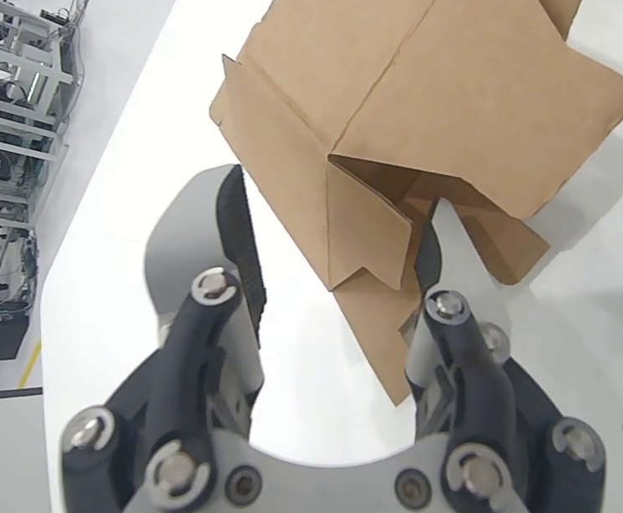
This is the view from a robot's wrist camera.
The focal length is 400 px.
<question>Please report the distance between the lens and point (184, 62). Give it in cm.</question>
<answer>34.1</answer>
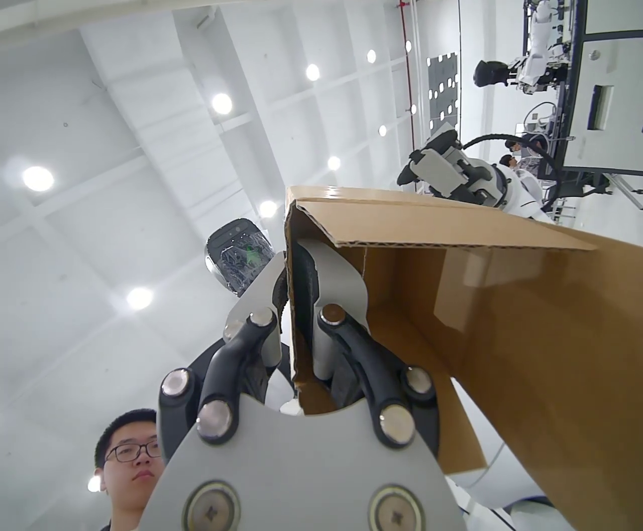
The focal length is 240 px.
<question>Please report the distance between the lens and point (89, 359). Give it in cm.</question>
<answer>321.3</answer>
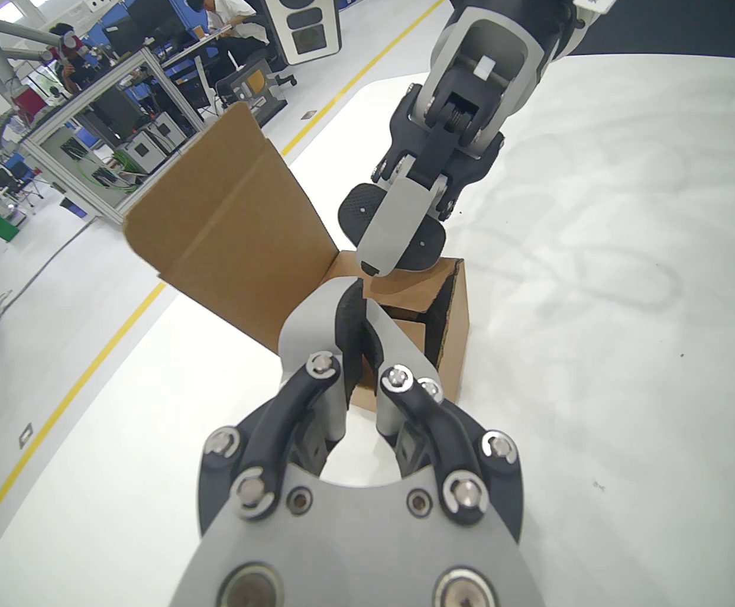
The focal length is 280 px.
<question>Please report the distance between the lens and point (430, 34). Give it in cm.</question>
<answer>241.6</answer>
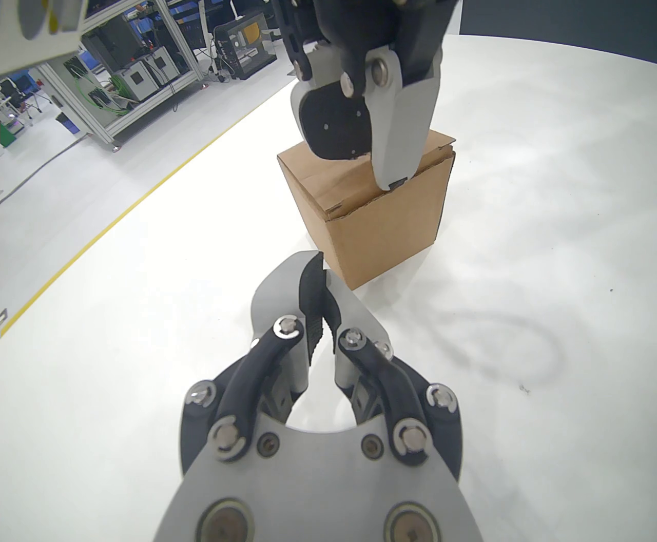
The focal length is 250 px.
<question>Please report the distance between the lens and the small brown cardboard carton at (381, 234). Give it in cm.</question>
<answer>15.7</answer>
